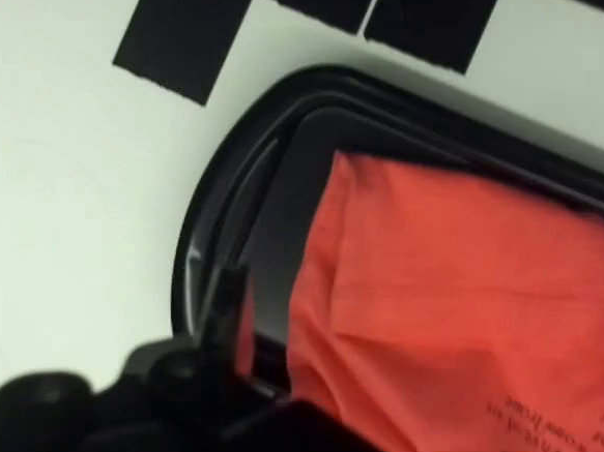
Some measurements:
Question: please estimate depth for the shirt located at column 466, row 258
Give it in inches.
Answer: 12.9

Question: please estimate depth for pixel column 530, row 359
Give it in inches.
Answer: 12.9

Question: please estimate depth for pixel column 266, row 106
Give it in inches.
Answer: 13.0

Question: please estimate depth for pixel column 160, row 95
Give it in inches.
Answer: 14.0

